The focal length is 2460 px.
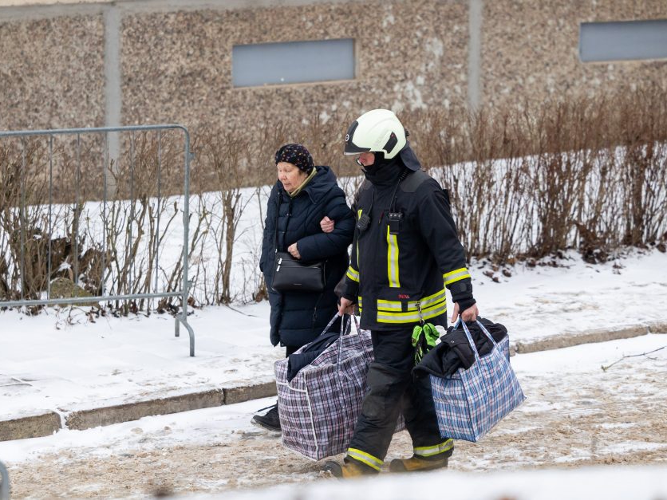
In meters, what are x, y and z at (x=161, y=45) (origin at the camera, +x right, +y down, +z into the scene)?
(-1.73, -2.06, 24.76)

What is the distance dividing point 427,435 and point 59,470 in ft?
6.15

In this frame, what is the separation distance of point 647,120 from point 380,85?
5.83m

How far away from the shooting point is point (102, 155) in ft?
76.2

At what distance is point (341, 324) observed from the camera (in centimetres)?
1273

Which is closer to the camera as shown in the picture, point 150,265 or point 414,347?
point 414,347

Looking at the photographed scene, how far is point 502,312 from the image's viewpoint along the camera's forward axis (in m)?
18.6

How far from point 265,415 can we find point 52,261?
4.70 metres

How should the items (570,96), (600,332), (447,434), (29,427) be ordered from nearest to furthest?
(447,434)
(29,427)
(600,332)
(570,96)

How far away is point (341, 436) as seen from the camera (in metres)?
12.0

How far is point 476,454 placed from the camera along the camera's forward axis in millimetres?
12676

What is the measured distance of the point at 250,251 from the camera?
19.7m

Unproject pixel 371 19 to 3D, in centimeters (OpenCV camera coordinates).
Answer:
(41, -250, 2672)

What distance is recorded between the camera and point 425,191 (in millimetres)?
11409

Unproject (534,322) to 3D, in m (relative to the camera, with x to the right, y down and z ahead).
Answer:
(1.46, 0.53, 17.85)

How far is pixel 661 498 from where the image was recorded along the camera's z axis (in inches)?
165

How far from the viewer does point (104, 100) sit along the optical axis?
80.6 ft

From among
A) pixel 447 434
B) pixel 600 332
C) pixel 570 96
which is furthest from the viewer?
pixel 570 96

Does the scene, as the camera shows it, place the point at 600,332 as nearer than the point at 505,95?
Yes

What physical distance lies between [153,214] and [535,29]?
442 inches

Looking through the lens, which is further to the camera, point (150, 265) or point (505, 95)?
point (505, 95)

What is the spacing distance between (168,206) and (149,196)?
88cm

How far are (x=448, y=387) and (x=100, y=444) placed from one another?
8.96ft
